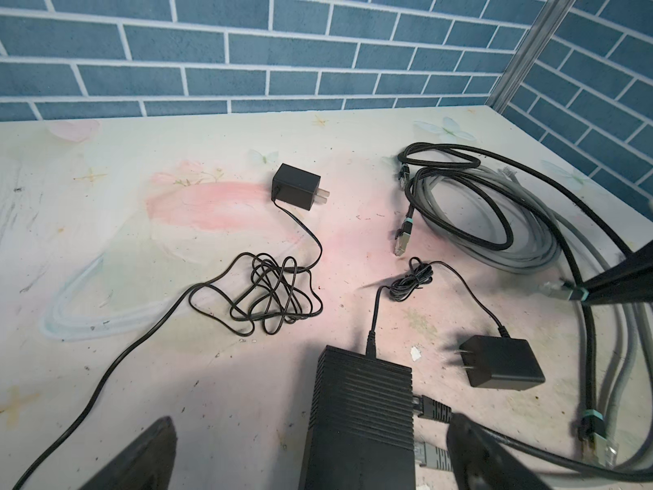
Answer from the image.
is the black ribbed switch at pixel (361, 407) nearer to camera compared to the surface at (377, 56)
yes

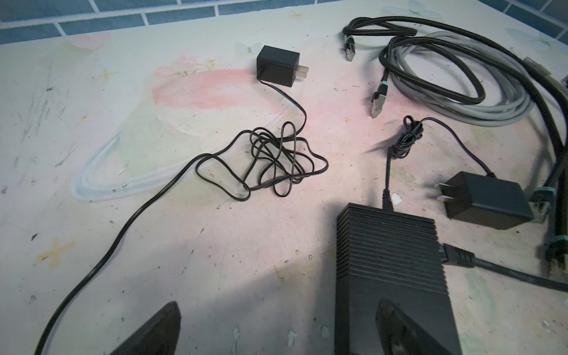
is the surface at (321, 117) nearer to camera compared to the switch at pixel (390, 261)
no

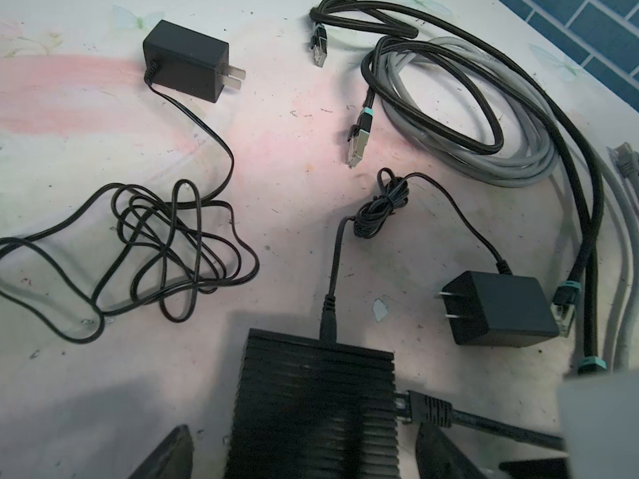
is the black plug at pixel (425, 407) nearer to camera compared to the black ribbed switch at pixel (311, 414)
no

